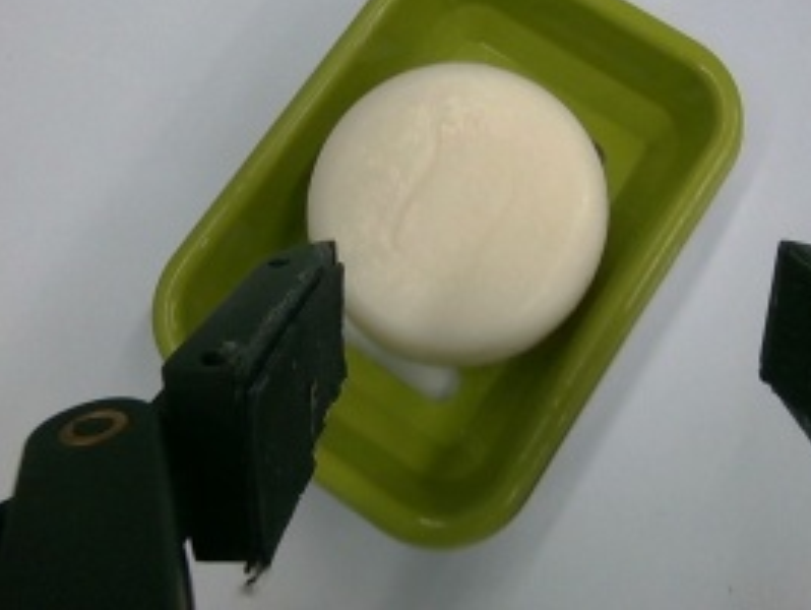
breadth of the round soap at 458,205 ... 6 cm.
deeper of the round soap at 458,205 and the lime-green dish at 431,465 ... The lime-green dish.
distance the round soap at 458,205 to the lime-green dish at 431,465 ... 6 cm.
